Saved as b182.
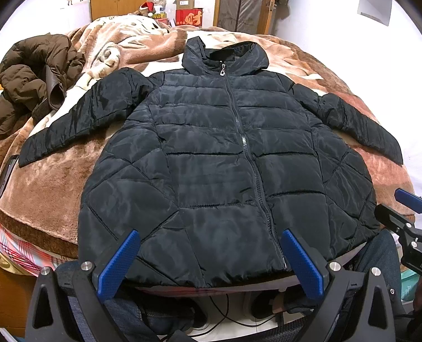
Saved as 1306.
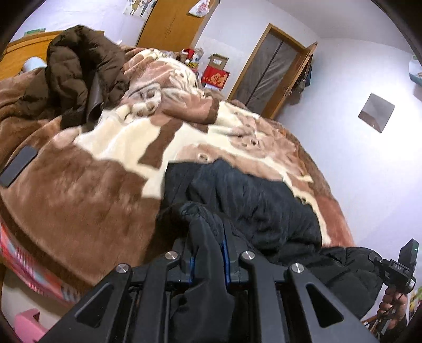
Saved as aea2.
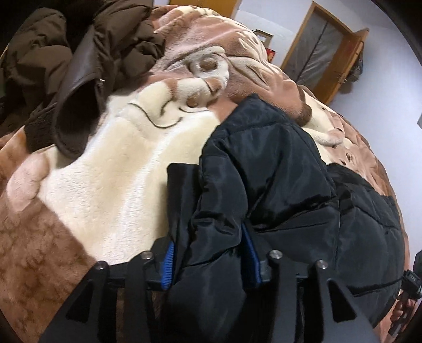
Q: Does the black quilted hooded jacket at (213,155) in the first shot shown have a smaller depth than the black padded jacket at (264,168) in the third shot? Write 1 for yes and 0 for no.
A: 0
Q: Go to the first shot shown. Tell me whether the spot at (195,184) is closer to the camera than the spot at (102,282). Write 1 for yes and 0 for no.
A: 0
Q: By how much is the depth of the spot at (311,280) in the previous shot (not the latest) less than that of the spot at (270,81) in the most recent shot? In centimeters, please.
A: 30
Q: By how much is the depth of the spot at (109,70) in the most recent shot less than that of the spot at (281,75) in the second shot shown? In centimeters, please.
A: 236
